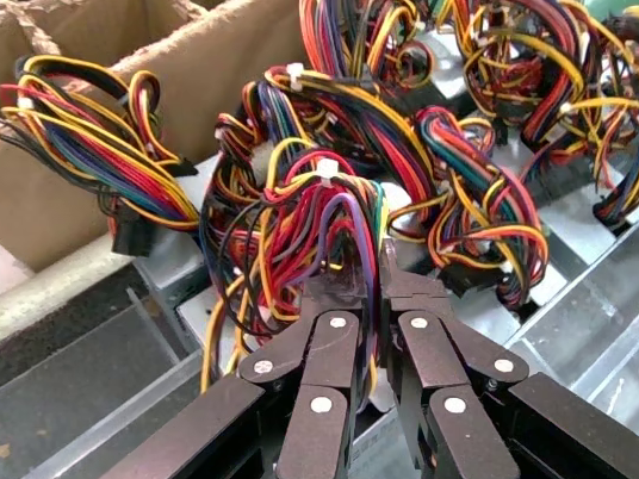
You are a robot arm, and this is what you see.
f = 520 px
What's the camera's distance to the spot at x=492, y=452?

7.7 centimeters.

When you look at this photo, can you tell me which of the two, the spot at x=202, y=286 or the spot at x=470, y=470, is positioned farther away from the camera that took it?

The spot at x=202, y=286.

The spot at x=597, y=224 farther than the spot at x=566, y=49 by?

4.5 centimeters.

